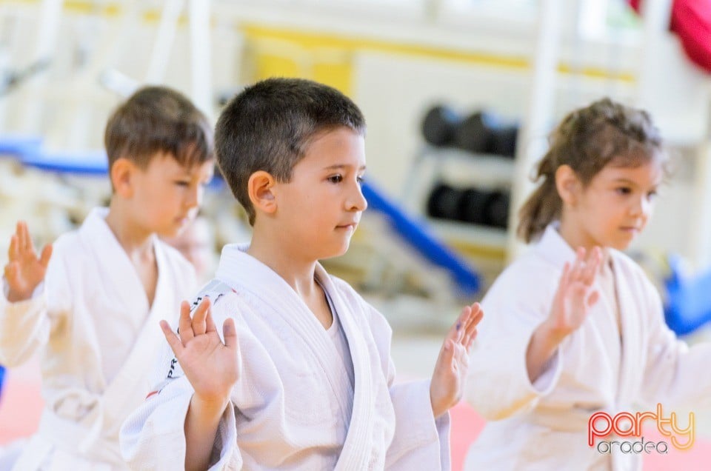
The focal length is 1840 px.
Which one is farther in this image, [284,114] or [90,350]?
[90,350]

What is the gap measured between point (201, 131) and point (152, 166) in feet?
0.52

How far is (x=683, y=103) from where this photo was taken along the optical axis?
30.4ft

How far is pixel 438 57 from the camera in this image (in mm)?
13538

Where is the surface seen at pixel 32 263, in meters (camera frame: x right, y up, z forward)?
(-0.71, -0.06, 4.05)

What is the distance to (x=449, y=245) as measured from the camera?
43.4ft

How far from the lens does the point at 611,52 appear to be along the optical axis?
12.2 meters

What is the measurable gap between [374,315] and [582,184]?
3.81 feet

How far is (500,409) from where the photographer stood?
420cm

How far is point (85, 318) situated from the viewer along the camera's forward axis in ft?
14.6

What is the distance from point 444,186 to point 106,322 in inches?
319

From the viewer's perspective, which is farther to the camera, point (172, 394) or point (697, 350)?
point (697, 350)

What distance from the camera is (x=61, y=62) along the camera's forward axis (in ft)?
50.2

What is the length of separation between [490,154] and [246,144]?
8677 millimetres

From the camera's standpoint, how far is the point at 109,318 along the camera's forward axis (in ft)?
14.8

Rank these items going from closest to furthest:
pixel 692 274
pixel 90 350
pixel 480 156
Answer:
pixel 90 350
pixel 692 274
pixel 480 156

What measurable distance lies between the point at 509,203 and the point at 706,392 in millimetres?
7225

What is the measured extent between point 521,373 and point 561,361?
165 mm

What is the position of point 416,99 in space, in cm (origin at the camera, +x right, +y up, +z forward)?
(44, 98, 1323)

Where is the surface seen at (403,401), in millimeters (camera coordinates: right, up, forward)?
(95, -330, 3648)

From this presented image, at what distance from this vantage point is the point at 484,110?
12.5 metres

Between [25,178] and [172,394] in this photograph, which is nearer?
[172,394]

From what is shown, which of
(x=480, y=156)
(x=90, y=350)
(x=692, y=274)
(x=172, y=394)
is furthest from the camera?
(x=480, y=156)
